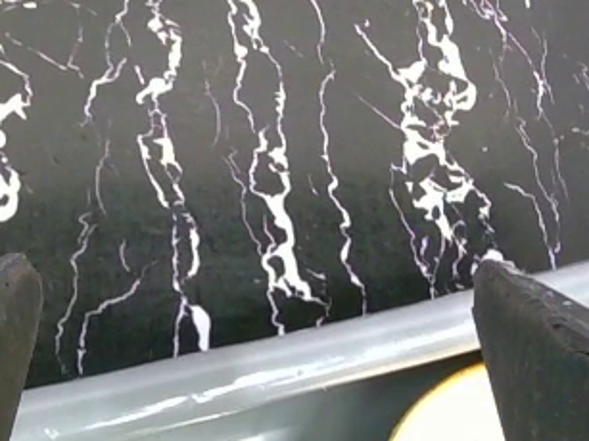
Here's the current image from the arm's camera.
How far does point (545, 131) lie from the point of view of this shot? about 496 mm
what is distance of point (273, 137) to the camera about 441 mm
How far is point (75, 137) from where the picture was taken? about 408 mm
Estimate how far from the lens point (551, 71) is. about 510 mm
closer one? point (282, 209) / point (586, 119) point (282, 209)
